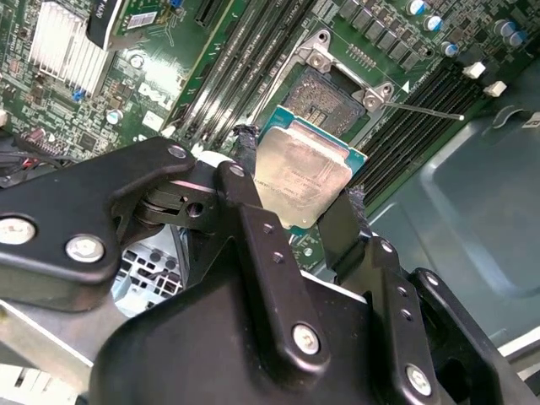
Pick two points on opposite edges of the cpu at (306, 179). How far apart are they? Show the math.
Physical size ≈ 4.2 cm
Edges: (256, 147), (336, 198)
Size in pixels = √((336 - 256)² + (198 - 147)²) = 95 px
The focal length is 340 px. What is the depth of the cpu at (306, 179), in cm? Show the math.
Distance from the camera = focal length · physical size / size in pixels = 340 · 4.2 / 95 = 15.0 cm
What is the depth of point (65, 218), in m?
0.064
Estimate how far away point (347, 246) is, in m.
0.131
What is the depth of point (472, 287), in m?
0.171
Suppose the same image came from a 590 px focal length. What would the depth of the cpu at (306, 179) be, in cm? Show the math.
Distance from the camera = focal length · physical size / size in pixels = 590 · 4.2 / 95 = 26.1 cm
